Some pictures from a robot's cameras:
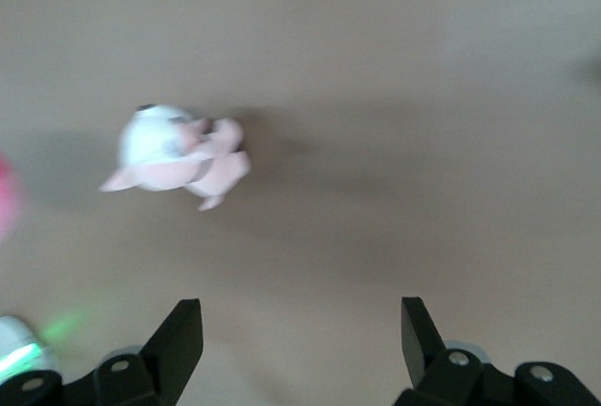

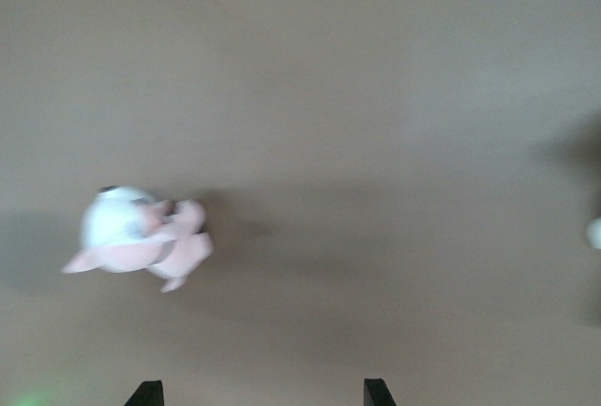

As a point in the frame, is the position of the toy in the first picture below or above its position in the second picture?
Above.

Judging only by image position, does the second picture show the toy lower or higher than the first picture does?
Lower.

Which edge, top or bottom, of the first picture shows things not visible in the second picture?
Bottom.

